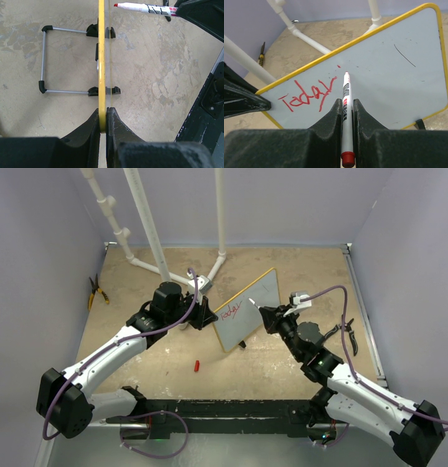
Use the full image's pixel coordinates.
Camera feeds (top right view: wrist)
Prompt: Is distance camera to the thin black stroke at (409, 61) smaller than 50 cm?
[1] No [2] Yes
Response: 2

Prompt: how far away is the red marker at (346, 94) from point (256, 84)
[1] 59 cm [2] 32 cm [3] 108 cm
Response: 1

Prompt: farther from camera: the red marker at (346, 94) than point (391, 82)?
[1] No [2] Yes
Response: 1

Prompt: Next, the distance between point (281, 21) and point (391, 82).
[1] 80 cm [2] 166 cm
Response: 1

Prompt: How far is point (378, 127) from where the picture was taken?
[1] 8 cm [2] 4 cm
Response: 1

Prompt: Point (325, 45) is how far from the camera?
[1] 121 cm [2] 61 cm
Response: 2

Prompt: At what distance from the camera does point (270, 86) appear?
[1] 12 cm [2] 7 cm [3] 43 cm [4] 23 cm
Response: 4

